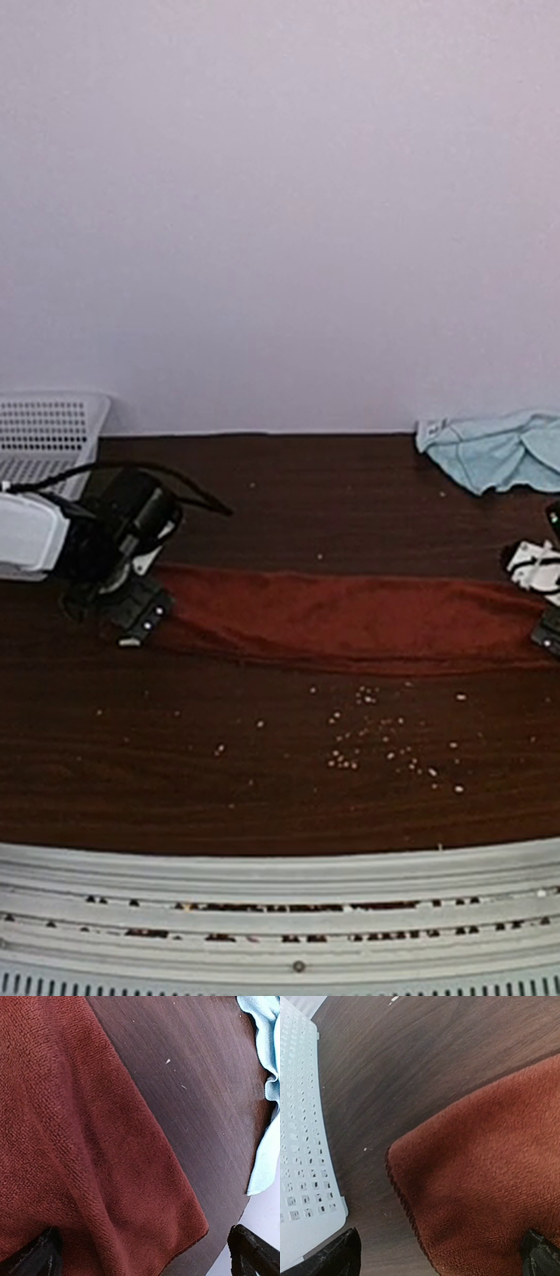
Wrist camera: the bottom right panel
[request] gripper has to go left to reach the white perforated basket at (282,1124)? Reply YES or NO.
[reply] YES
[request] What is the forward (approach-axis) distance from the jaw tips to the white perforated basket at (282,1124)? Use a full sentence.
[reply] Looking down the gripper's axis, the fingertips are behind the white perforated basket at (282,1124) by 2.4 inches.
